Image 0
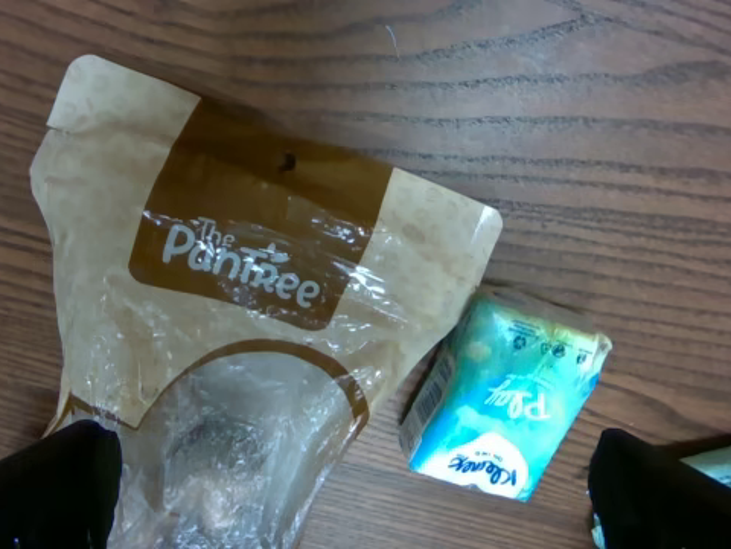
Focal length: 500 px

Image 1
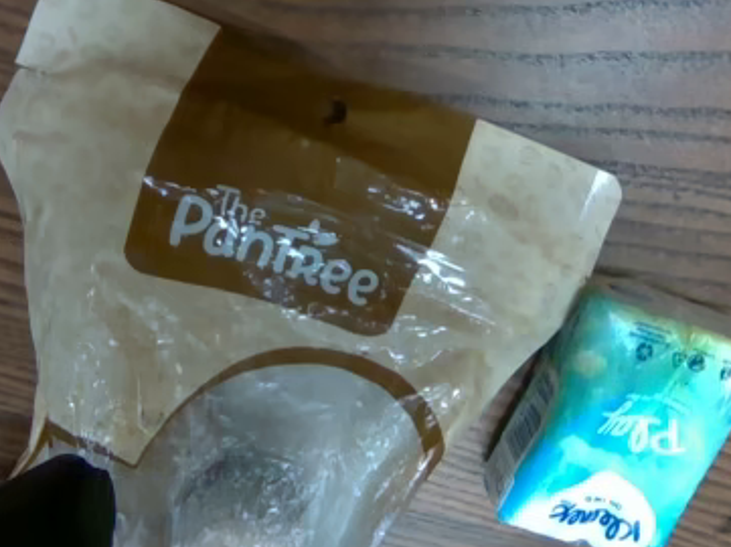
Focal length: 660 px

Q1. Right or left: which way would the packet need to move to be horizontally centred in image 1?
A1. left

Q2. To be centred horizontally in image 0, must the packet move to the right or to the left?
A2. left

